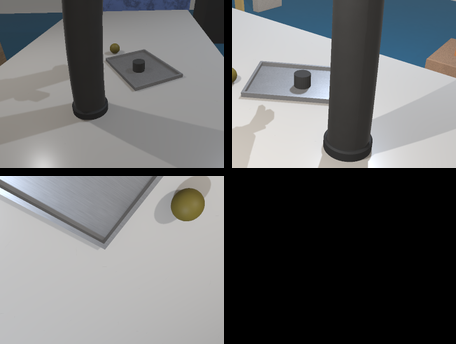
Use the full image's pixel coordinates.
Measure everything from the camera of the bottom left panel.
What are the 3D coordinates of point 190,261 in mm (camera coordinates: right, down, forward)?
(122, 2, 411)

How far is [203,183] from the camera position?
0.34 m

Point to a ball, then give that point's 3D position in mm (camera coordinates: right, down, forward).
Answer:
(187, 205), at (88, -64, 308)

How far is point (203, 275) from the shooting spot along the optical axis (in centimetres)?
43.6

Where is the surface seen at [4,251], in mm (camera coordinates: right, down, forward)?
(-138, -11, 325)

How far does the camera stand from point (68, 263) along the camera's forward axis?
1.176 ft

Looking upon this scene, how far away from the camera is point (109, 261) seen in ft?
1.23

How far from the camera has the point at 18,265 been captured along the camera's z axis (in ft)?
1.12

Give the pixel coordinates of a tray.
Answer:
[64,176]

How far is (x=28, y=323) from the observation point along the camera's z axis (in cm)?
40.7

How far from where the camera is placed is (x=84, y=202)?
31.1cm

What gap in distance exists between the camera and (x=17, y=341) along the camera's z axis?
0.42m
